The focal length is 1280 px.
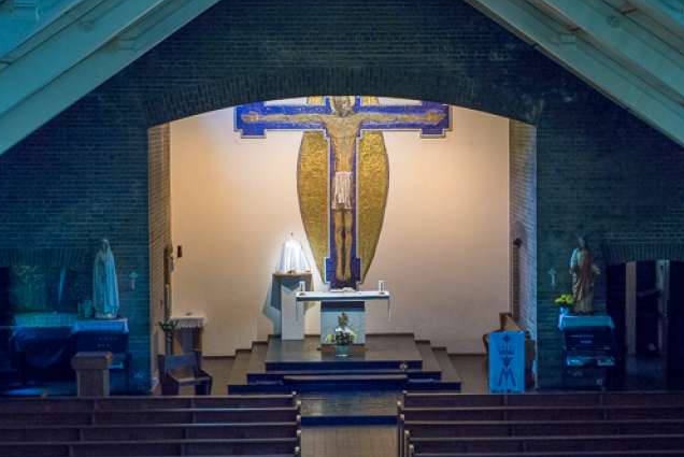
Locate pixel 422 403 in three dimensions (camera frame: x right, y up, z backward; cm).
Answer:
(91, -200, -1461)

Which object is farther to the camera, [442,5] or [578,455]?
[442,5]

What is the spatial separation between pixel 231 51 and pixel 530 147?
14.4 feet

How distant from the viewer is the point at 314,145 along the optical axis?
20555 millimetres

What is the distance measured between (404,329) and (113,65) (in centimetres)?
768

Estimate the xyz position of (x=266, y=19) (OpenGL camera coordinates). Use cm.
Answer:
(-101, 278, -1705)

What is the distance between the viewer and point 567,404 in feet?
46.6

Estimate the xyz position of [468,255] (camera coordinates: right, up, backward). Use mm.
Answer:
(2058, -438, -20816)

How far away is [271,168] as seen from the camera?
20.7m

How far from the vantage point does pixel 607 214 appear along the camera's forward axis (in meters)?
17.6

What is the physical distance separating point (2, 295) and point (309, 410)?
4.74m

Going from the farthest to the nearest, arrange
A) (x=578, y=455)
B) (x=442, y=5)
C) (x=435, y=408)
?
(x=442, y=5) → (x=435, y=408) → (x=578, y=455)

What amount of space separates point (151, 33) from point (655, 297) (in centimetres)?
969

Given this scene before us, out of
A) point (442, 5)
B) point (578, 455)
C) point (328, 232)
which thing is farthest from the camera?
point (328, 232)

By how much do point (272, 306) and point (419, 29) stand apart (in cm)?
577

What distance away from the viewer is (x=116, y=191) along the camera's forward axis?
57.6ft

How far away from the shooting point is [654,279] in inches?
817

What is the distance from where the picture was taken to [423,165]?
20.7m

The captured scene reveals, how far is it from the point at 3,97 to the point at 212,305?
8988mm

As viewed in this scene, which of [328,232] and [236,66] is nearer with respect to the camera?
[236,66]

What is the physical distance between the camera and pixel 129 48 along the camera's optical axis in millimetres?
15395

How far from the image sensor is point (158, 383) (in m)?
18.2

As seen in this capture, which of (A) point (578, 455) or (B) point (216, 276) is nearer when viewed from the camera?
(A) point (578, 455)
